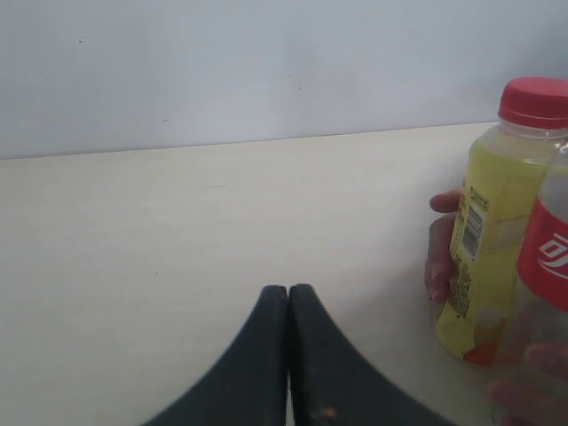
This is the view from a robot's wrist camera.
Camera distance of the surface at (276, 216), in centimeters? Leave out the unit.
50.1
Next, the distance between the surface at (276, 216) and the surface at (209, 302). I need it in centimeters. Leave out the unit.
14.4
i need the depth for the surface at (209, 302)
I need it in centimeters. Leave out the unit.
38.9
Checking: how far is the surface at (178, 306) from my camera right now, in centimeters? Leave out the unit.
38.6
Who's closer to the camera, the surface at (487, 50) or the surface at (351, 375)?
surface at (351, 375)
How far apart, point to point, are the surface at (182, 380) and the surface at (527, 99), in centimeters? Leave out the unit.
29.0
